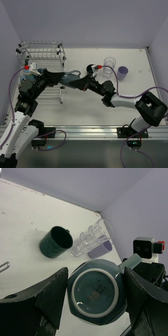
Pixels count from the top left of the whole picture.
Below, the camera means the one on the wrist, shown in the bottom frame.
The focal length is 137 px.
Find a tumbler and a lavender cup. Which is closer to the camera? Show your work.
Tumbler: pixel (90, 239), depth ≈ 50.7 cm
Lavender cup: pixel (100, 250), depth ≈ 62.0 cm
Depths: 50.7 < 62.0
Answer: tumbler
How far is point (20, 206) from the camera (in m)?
0.49
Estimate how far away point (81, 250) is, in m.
0.55
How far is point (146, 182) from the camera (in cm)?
85.4
